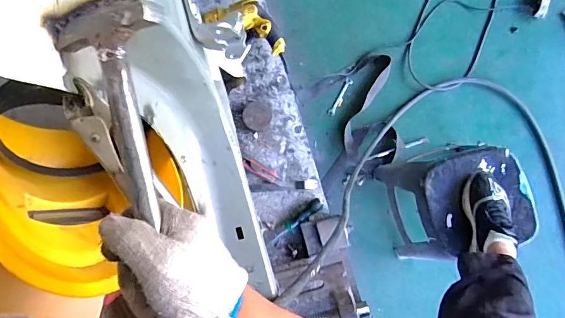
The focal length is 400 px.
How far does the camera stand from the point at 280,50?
1.085m

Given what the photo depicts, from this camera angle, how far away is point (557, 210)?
1535 mm

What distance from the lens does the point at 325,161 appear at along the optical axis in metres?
1.631

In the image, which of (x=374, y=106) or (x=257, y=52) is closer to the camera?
(x=257, y=52)

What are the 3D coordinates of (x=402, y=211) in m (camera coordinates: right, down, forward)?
(0.409, 0.179, 1.366)

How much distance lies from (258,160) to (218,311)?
0.827m

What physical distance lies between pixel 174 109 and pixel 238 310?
32.8 cm

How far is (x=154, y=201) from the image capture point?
0.327 meters

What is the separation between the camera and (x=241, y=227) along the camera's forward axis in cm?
64.2

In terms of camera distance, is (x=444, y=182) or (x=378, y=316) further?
(x=378, y=316)

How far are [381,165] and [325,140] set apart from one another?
9.51 inches

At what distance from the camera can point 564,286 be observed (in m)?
1.531

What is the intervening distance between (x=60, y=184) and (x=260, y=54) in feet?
2.247

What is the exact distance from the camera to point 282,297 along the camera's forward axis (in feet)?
2.074

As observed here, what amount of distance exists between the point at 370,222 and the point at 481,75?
74.7 centimetres

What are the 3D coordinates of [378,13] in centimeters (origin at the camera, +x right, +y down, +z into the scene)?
(39.8, -60.4, 167.5)

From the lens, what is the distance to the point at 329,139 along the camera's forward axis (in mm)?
1638

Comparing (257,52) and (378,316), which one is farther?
(378,316)

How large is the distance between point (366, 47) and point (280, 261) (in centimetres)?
101.0

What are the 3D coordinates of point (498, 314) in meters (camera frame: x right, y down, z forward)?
(0.376, 0.269, 0.698)

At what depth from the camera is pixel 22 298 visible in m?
0.567
